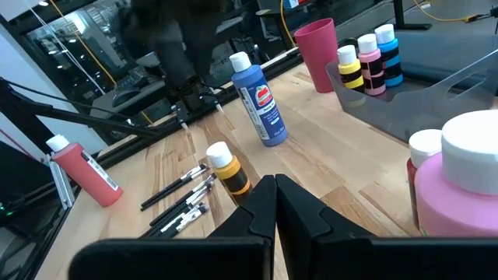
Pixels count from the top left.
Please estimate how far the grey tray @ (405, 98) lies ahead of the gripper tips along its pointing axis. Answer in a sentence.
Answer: In the gripper's forward direction, the gap from the tips to the grey tray @ (405, 98) measures 19.5 cm.
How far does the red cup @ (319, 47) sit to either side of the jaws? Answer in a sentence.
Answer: Measured left/right from the fingertips, the red cup @ (319, 47) sits 11.0 cm to the right.
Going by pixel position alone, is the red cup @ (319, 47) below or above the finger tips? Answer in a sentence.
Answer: The red cup @ (319, 47) appears above the finger tips in the picture.
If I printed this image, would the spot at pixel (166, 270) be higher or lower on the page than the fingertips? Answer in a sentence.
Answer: The spot at pixel (166, 270) is lower in the image.
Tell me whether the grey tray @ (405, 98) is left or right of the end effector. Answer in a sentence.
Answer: The side of the gripper that the grey tray @ (405, 98) is on is the right.
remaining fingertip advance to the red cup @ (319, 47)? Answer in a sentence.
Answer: The red cup @ (319, 47) lies ahead of the gripper tips, along the gripper axis, by 41.1 cm.
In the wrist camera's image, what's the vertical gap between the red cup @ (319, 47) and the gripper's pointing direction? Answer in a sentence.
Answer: To line the gripper up with the red cup @ (319, 47) in its own frame, it must move 5.5 cm up.
